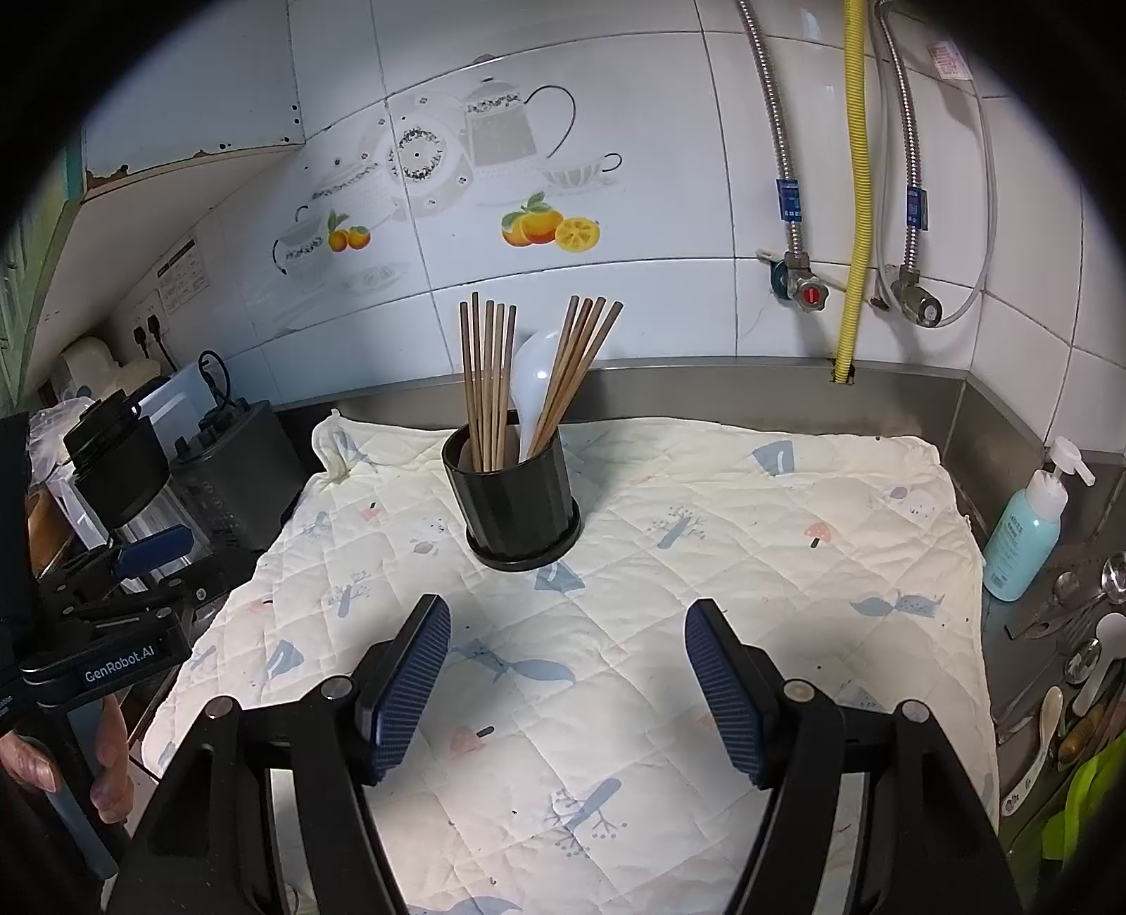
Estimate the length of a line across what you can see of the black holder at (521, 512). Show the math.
True size ≈ 9.6 cm
Edge pixels: (461, 507), (567, 478)
Size in the image = √((567 - 461)² + (507 - 478)²) = 110 px
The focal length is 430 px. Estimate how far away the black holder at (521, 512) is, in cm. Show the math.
Distance from the camera = focal length × true size / size in the image = 430 × 9.6 / 110 = 37.5 cm
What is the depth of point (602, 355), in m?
0.46
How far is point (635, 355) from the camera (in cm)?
45.1
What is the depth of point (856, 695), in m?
0.23
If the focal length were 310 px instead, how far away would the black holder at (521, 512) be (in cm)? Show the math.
Distance from the camera = focal length × true size / size in the image = 310 × 9.6 / 110 = 27.1 cm
